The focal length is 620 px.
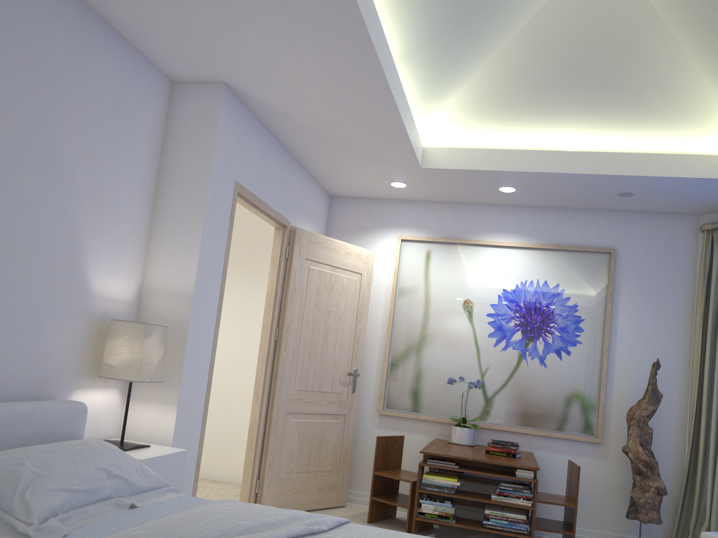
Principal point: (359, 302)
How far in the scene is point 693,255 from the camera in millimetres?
4607

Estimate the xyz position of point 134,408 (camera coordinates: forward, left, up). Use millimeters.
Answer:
(3160, 1140, -539)

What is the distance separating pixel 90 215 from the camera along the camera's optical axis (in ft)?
9.18

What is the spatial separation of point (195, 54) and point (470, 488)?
357 centimetres

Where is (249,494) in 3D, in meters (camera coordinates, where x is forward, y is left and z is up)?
(4.19, 0.74, -1.30)

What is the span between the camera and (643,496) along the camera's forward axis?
166 inches

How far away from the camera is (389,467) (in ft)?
15.0

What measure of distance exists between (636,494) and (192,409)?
3049 mm

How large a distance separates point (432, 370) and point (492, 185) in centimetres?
150

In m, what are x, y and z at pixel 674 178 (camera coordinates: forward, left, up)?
(3.95, -2.01, 0.79)

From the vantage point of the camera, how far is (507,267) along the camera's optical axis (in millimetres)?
4893

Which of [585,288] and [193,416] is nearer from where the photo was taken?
[193,416]

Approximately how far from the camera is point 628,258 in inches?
185

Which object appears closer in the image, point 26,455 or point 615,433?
point 26,455

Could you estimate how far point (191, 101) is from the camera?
10.9 feet

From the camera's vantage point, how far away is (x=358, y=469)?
16.3ft

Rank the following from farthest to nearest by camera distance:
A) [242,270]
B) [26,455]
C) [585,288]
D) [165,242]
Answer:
[242,270], [585,288], [165,242], [26,455]

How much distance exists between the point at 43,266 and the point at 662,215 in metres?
4.21

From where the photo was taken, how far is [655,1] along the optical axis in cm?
334

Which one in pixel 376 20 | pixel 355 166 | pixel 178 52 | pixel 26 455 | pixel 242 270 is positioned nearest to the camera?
pixel 26 455

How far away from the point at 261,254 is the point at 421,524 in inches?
101

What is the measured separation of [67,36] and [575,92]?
2881mm
